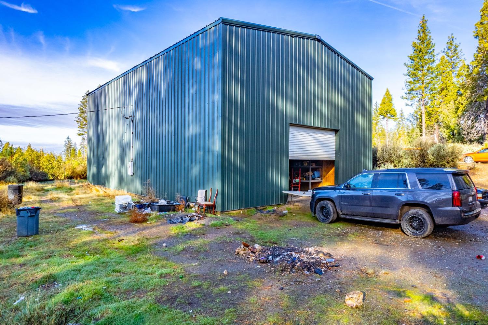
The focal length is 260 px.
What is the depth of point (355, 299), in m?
3.38
